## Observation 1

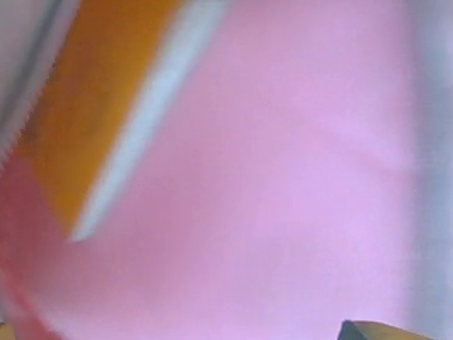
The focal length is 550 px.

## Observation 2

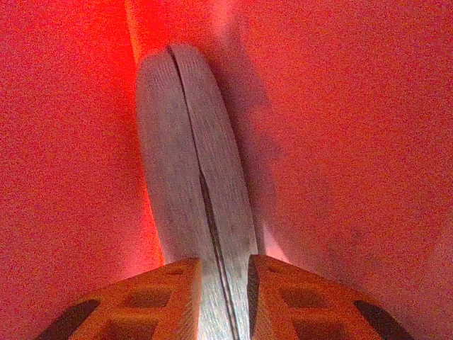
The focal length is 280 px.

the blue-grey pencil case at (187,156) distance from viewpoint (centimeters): 8.5
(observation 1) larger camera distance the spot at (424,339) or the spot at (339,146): spot at (339,146)
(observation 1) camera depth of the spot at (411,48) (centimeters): 17.8
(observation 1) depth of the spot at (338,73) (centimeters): 19.5
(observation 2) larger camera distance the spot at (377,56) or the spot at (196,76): spot at (196,76)
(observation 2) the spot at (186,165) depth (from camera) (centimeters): 8.5
